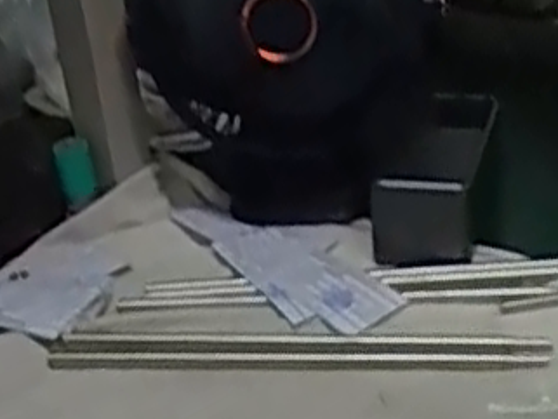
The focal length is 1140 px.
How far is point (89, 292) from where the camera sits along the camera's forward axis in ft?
2.02

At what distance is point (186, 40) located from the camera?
725mm

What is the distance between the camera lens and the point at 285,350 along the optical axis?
0.55 m

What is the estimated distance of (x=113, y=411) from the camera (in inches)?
20.86

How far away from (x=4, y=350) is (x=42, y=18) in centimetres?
28.5

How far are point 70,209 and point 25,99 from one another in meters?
0.21

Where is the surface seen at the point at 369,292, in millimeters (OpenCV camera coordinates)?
(46, 43, 584)

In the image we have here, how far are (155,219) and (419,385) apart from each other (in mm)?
230

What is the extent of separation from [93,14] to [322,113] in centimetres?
14.3

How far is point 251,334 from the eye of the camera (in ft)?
1.84

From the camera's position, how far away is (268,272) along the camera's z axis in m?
0.62

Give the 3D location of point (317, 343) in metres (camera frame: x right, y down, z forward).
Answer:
(0.018, 0.064, 0.545)

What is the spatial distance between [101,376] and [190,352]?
0.04 metres

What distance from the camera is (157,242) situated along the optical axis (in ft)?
2.17

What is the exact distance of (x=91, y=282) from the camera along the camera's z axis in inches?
24.62

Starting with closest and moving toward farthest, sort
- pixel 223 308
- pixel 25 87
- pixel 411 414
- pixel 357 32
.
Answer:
pixel 411 414 → pixel 223 308 → pixel 357 32 → pixel 25 87

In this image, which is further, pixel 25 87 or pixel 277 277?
pixel 25 87

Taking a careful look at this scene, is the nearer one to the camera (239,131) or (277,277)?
(277,277)

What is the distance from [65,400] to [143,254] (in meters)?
0.13

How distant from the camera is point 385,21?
676mm

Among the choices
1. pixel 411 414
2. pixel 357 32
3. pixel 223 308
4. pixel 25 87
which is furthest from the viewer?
pixel 25 87

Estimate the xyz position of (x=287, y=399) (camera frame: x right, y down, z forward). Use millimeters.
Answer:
(4, 87, 521)

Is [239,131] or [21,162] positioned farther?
[21,162]
